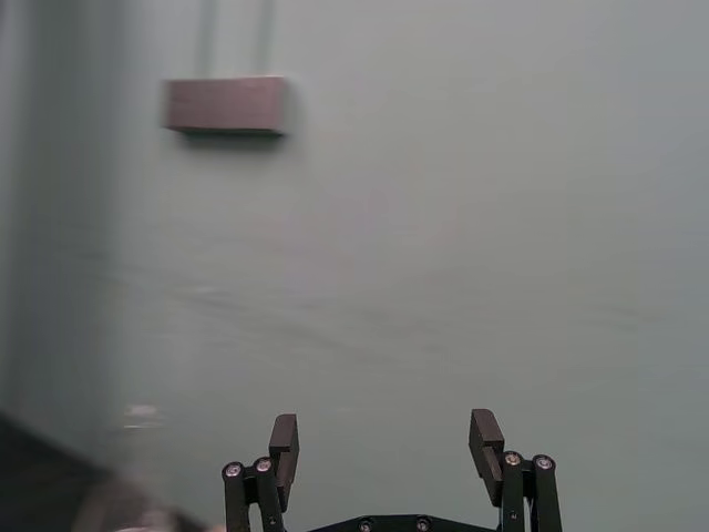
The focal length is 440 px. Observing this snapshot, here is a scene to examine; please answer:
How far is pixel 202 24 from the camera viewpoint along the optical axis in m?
0.74

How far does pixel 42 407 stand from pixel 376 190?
0.76 metres

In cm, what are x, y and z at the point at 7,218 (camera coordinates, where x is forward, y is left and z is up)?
(84.8, 69.0, 10.6)

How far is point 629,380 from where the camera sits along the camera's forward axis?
0.56m

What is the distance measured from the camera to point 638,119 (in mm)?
534

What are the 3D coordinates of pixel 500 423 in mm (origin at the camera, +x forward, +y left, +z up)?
(598, -195, -208)

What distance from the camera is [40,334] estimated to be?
2.722 ft

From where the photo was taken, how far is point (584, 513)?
572mm

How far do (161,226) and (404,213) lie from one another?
42.9 cm

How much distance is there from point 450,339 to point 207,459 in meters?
0.46

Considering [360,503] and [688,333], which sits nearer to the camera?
[688,333]

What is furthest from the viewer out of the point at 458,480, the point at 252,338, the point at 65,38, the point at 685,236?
the point at 65,38

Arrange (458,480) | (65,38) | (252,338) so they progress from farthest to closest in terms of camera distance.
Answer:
(65,38) → (252,338) → (458,480)

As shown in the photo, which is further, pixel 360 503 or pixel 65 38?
pixel 65 38

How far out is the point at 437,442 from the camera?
2.055 ft

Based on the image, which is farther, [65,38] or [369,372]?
[65,38]

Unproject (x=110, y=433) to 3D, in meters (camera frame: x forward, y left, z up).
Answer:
(0.790, 0.454, -0.294)

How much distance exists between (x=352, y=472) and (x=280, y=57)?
666 mm

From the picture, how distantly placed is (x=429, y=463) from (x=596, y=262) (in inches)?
14.27

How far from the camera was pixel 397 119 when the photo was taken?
25.02 inches

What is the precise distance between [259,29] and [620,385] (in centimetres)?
76.0

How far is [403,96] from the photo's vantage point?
631 millimetres

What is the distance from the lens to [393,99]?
636mm
